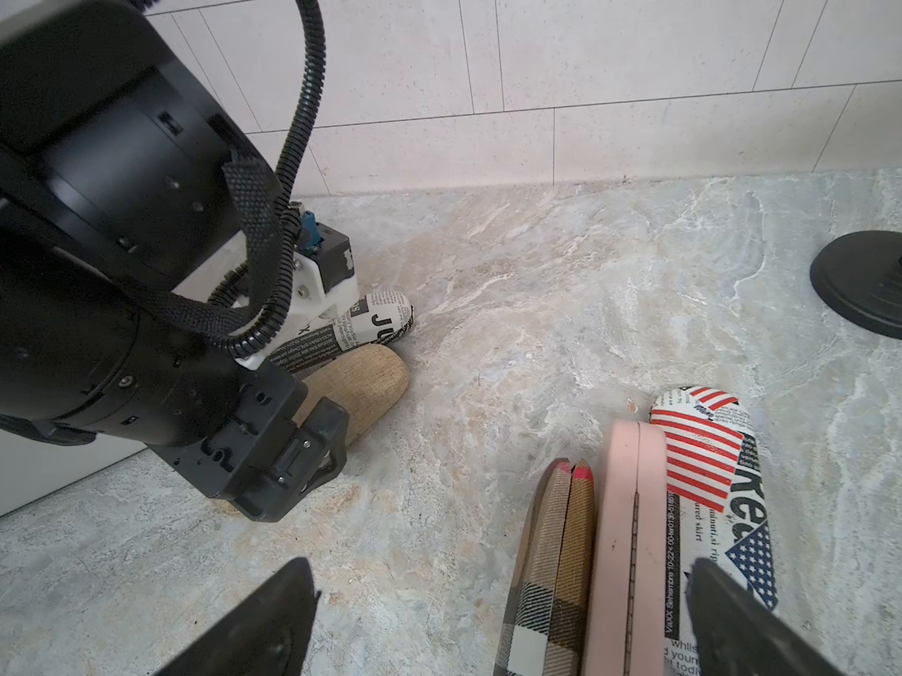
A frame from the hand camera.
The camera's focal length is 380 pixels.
(1) If the pink case at (626, 527) were pushed directly away from the centre of the photo, which way would it move in the image, right or left?
Solution: Right.
(2) If the image were flipped top to bottom before planning, on which side, left or right, would the pink case at (626, 527) appear?
Solution: Right.
(3) Which side of the flag-print case at (708, 468) do I nudge, left or right, so it ends up farther from the middle of the image?
Solution: Left.
